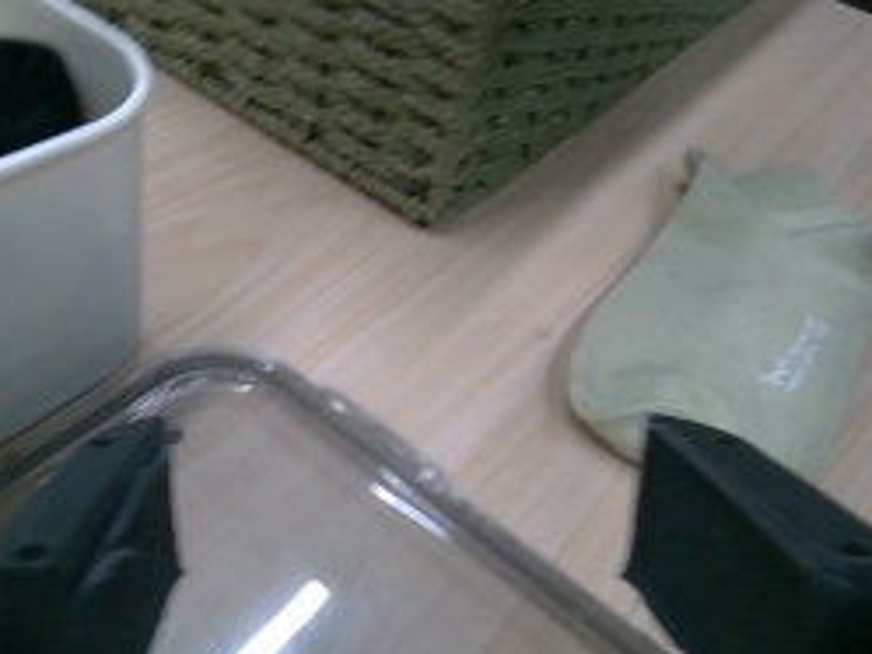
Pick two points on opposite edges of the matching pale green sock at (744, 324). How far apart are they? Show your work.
True size ≈ 7.8 cm
Edge pixels: (637, 259), (852, 391)
Size in pixels = √((852 − 637)² + (391 − 259)²) = 252 px
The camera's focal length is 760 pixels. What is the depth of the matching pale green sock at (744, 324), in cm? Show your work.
Depth = focal length × true size / size in pixels = 760 × 7.8 / 252 = 23.5 cm
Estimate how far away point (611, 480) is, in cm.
20.1
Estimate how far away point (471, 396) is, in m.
0.21
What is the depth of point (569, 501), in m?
0.20
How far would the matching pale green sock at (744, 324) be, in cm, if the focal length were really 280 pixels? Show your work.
Depth = focal length × true size / size in pixels = 280 × 7.8 / 252 = 8.7 cm
